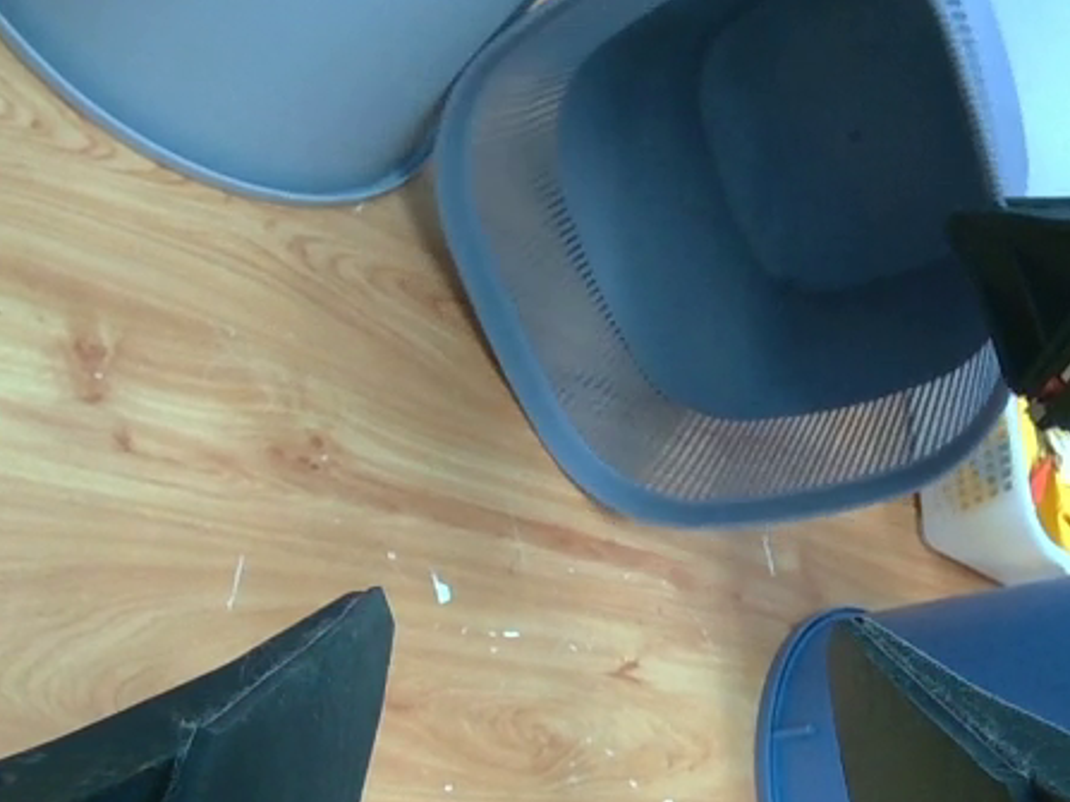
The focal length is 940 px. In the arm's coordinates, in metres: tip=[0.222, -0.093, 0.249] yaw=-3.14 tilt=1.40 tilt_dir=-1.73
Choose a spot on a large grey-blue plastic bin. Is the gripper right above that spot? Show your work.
Large grey-blue plastic bin: at (657, 185)
Where the gripper would land: (127, 795)
Error right in the picture ≈ 0.152 m
Error up in the picture ≈ 0.311 m
Picture right, in the arm's axes = (cos(yaw), sin(yaw)) = (cos(-3.14), sin(-3.14)) = (-1.000, -0.002)
Picture up, in the arm's axes = (-sin(yaw), cos(yaw)) = (0.002, -1.000)
Move = error right × picture right + error up × picture up = 0.152 × (-1.000, -0.002) + 0.311 × (0.002, -1.000) = (-0.151, -0.311) m
Target = tip + move = (0.222, -0.093) + (-0.151, -0.311) = (0.071, -0.404) m
Length of the move = √((-0.151)² + (-0.311)²) = 0.346 m
Lined up (within 0.02 m)? 0.346 ≥ 0.02, so no
